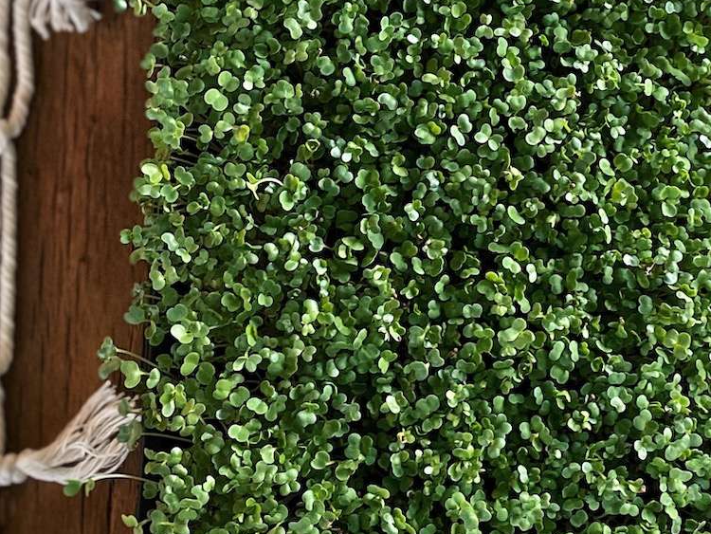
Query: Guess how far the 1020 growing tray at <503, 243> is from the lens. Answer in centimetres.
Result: I'd estimate 61.5 cm.
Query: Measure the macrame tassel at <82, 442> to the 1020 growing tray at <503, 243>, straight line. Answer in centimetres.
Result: Somewhere around 17.4 cm.
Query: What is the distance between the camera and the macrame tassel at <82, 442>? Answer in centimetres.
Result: The depth is 65.0 cm.
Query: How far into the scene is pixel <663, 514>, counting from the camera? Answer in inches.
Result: It's roughly 23.9 in from the lens.
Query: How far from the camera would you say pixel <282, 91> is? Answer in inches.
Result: It's 24.5 in away.
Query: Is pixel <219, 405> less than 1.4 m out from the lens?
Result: yes
